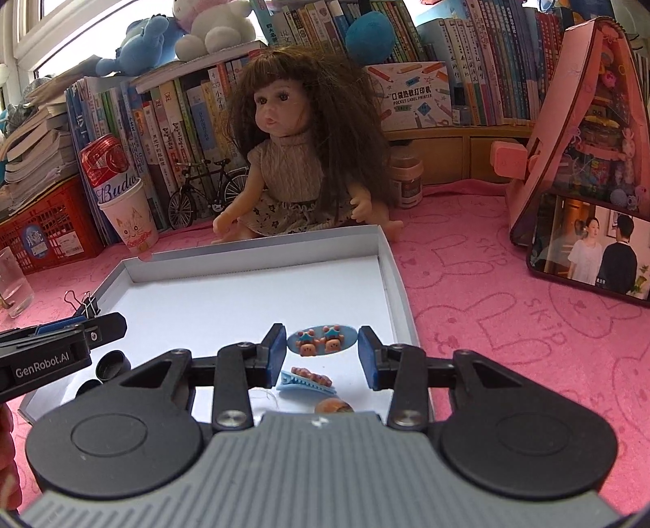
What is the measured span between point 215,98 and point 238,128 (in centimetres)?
10.5

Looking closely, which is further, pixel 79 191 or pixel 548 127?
pixel 79 191

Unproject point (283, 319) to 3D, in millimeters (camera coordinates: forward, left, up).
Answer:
(239, 30, -49)

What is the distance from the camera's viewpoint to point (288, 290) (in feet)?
0.885

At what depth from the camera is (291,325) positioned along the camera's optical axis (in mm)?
233

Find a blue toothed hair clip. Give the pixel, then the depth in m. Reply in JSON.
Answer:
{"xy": [307, 381], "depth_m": 0.171}

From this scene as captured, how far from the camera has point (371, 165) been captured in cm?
31.9

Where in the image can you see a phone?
(589, 254)

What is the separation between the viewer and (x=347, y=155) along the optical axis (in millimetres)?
308

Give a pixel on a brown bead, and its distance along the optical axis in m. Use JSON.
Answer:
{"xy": [334, 405], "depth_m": 0.152}

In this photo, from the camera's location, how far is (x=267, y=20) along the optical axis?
33.2cm

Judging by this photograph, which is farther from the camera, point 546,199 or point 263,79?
point 263,79

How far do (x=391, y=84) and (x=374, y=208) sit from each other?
0.614 feet

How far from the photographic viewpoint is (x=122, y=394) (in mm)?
56

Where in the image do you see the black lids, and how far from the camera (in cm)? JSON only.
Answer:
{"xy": [113, 364], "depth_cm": 19.8}

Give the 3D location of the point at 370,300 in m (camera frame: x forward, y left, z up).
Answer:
(0.242, -0.040, -0.034)

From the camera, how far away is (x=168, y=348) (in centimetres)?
22.5

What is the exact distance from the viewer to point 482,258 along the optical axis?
26.7cm

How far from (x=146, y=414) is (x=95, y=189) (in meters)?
0.416

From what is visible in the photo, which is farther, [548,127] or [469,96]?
[469,96]

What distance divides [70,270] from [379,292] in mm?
522
